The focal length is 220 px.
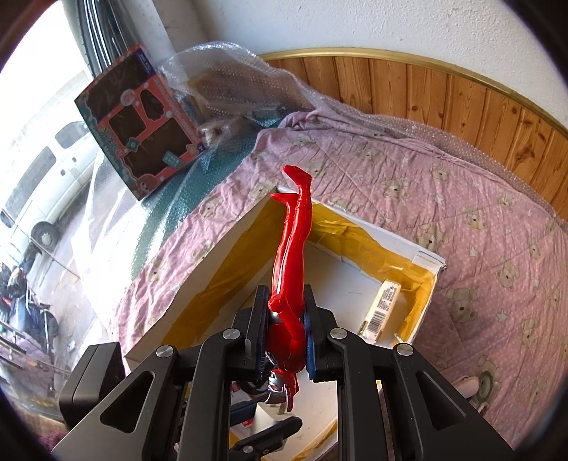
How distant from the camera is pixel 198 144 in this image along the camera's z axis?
0.60 m

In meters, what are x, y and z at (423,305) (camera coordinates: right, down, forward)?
(0.146, 0.073, 0.182)

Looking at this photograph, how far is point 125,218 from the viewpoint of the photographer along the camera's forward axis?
59.1cm

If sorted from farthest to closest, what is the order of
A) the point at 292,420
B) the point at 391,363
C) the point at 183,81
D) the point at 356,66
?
the point at 183,81 > the point at 356,66 > the point at 292,420 > the point at 391,363

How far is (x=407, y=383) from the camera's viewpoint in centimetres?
4.8

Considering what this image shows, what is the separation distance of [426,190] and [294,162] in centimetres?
30.4

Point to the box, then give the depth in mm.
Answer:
(426,257), 182 mm

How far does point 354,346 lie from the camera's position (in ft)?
0.23

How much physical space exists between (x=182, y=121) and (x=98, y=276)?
1.751 feet

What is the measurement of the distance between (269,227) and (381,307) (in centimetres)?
18.3

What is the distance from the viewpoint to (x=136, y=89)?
0.46m

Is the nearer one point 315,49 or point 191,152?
point 315,49

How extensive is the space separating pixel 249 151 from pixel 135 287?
1.527ft

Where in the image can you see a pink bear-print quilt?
(479,212)

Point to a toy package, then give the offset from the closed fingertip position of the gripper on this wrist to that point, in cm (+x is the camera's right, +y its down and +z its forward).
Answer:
(138,120), offset (-44.7, -39.5, 37.8)

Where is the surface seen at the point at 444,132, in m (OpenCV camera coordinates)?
(0.371, -0.234, 0.352)

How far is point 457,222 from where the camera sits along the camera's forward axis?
12.05 inches

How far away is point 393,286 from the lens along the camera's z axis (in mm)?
234

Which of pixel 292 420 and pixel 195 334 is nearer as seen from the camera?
pixel 292 420

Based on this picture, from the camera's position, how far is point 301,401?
0.23 m
